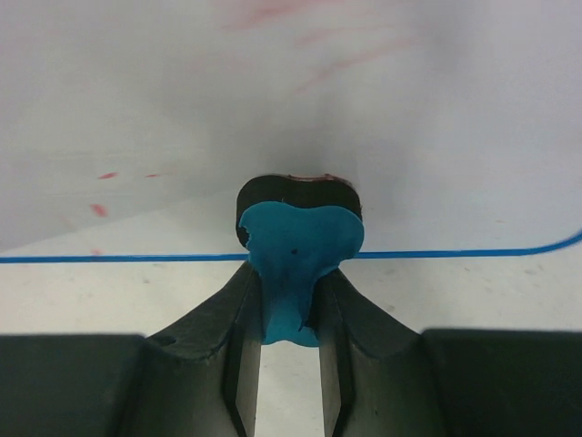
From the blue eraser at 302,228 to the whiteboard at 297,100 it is 71 mm.
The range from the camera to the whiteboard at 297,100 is 162 mm.
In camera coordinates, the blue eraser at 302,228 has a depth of 112 mm.
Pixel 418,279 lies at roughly 186 mm from the camera.
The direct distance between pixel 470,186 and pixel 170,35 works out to 139 mm.
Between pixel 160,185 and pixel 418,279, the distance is 128 mm.
